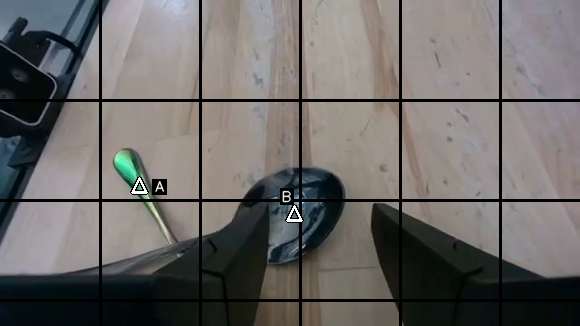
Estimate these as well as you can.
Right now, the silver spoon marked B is 1.3 cm from the gripper tips.
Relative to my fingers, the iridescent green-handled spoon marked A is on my left.
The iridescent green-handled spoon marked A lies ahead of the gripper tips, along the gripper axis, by 4.8 cm.
